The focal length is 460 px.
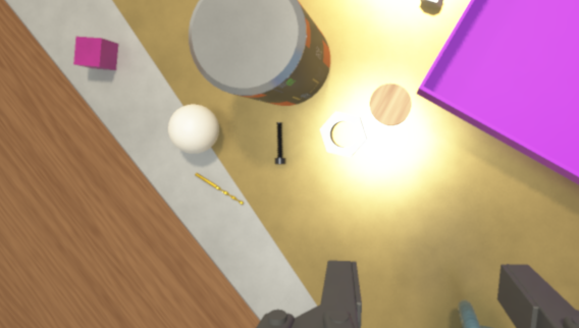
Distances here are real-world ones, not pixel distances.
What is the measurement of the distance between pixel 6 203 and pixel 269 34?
4.590 feet

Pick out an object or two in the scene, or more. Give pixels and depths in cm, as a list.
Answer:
- bolt (279, 157): 38.0 cm
- can (258, 41): 27.3 cm
- cylinder (390, 104): 32.7 cm
- ball (193, 128): 36.3 cm
- nut (329, 131): 36.0 cm

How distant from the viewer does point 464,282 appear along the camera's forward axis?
360 millimetres

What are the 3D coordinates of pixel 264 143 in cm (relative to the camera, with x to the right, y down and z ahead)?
(-2.0, -1.8, 39.0)

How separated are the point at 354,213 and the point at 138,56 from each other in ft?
0.760

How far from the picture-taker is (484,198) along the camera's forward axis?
352 millimetres

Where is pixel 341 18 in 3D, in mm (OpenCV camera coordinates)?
(43, -118, 369)

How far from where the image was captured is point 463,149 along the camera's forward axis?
1.159 ft

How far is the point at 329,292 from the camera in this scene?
131 millimetres

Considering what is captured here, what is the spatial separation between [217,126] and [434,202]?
0.602 ft

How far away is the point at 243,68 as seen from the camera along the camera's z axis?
10.86 inches

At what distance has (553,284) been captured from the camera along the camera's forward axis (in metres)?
0.344

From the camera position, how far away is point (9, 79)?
138.0 centimetres

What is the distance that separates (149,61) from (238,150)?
11.2cm

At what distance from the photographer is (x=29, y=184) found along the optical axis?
1.385 meters
